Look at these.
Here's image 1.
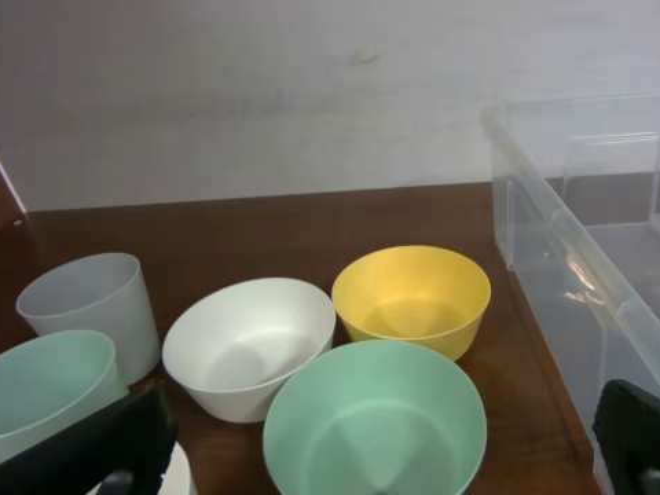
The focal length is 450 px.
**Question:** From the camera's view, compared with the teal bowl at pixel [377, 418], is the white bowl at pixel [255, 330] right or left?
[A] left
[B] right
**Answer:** [A]

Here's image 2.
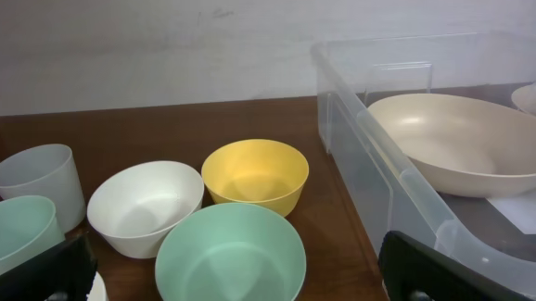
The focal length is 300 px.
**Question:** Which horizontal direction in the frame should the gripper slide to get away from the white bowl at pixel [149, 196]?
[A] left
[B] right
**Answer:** [B]

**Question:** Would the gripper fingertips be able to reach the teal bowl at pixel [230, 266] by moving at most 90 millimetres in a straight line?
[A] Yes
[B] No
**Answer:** [B]

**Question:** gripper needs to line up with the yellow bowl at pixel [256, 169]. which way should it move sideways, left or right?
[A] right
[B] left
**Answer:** [A]

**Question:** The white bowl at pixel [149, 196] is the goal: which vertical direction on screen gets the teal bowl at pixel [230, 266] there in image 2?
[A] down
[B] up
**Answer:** [B]

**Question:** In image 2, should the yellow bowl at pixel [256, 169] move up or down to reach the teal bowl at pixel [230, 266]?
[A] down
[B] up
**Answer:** [A]

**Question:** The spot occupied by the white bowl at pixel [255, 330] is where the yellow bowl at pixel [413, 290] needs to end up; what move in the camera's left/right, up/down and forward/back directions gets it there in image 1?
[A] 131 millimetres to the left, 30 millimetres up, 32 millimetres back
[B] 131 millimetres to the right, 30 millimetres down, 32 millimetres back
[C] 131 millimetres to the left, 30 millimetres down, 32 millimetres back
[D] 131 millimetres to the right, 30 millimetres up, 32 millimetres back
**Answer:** [C]

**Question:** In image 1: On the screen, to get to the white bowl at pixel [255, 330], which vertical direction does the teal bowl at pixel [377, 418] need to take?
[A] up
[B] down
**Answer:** [A]

